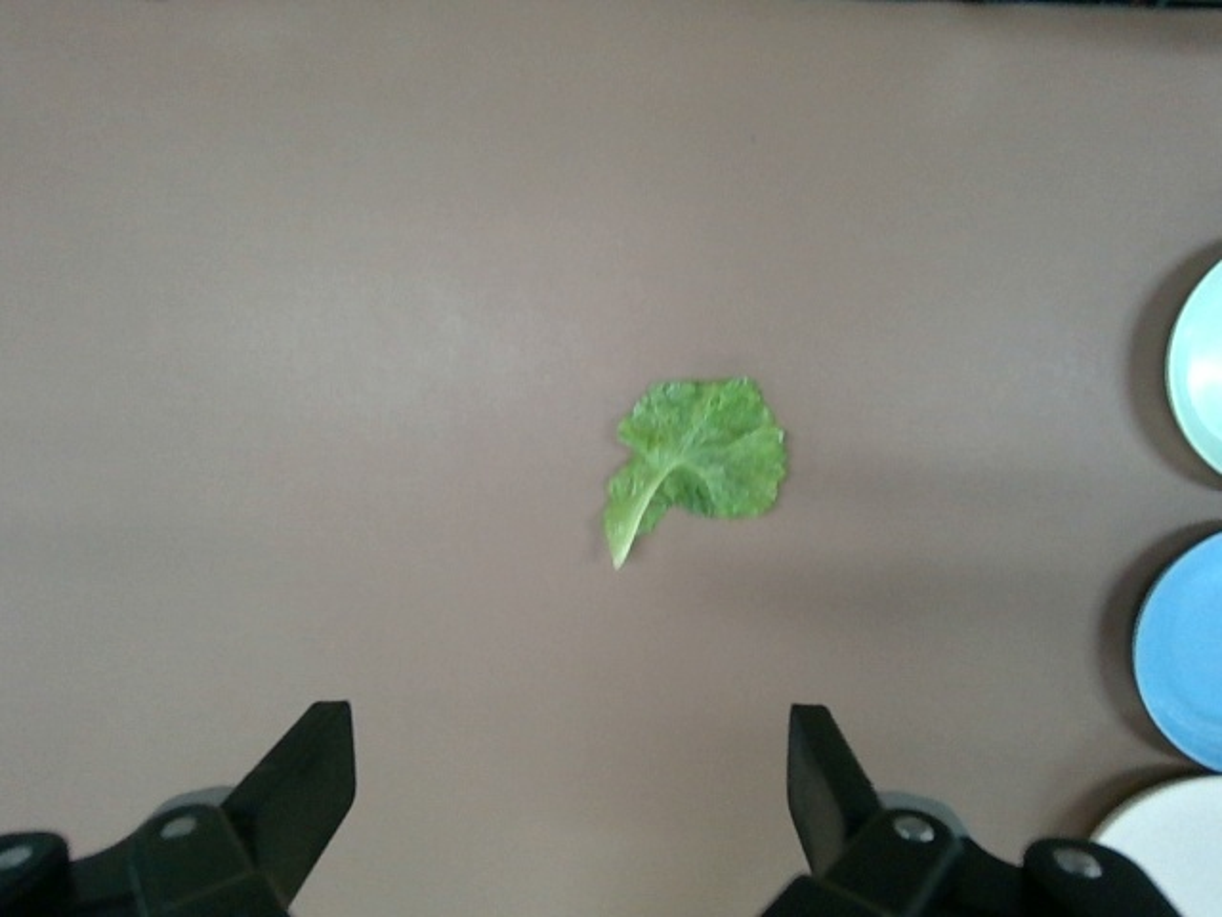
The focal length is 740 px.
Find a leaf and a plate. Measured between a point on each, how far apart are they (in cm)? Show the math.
Leaf: at (707, 440), depth ≈ 57.3 cm
Plate: at (1177, 635), depth ≈ 56.5 cm
Difference in the image plane ≈ 39.2 cm
Depth difference = 57.3 - 56.5 = 0.8 cm
Straight-line distance = √(difference in the image plane² + depth difference²) = √(39.2² + 0.8²) = 39.2 cm
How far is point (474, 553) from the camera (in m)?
0.604
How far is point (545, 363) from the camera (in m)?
0.590
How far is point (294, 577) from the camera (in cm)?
61.4
